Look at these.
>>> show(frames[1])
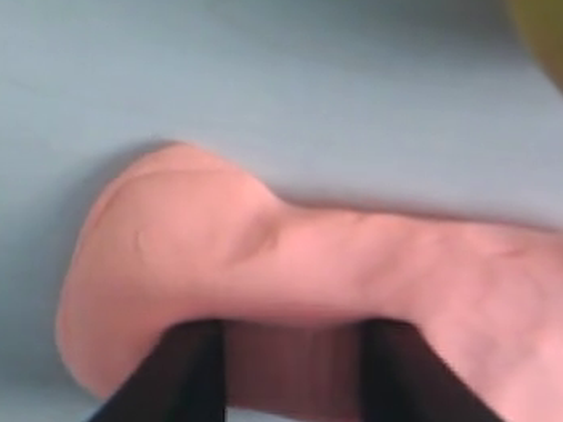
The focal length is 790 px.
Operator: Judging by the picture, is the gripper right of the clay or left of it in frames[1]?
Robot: left
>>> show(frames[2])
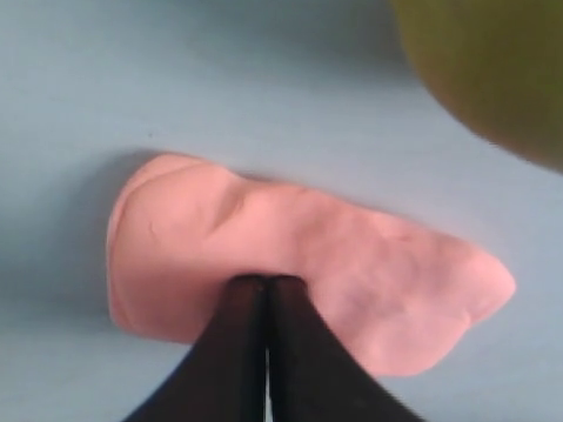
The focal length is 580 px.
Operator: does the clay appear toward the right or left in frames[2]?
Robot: right
